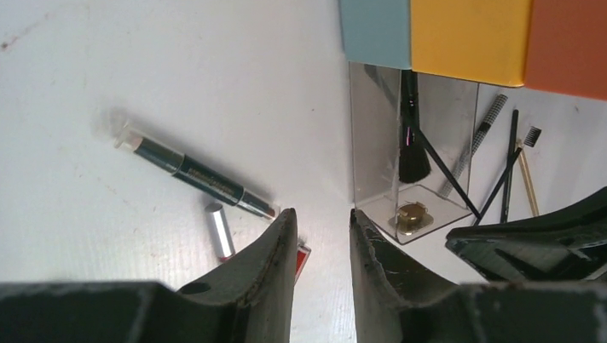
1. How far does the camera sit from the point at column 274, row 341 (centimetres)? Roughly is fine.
8 cm
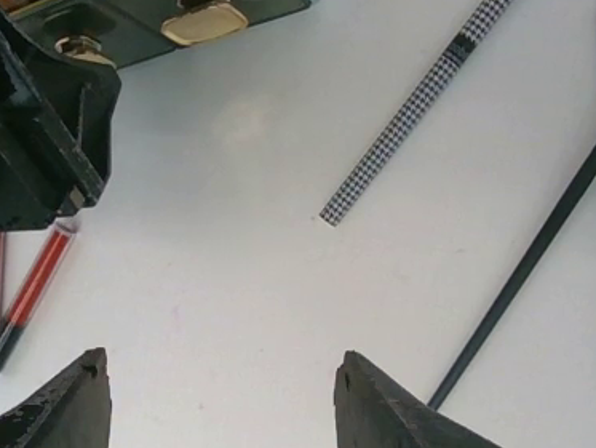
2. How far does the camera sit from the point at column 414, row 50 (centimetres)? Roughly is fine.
31 cm
